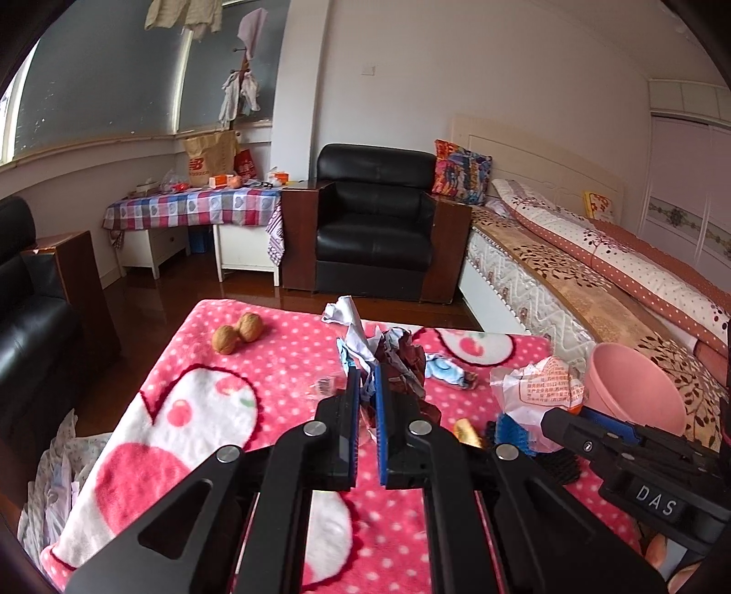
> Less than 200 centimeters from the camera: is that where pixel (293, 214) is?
Yes.
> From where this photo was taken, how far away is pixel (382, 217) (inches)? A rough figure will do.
Approx. 62 inches.
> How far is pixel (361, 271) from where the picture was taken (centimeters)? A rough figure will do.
Approx. 136 centimeters.
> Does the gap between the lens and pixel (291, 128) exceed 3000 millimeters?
No.
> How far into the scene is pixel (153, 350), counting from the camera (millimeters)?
Approx. 931 millimeters.
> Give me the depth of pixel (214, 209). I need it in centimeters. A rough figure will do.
Approx. 125 centimeters.
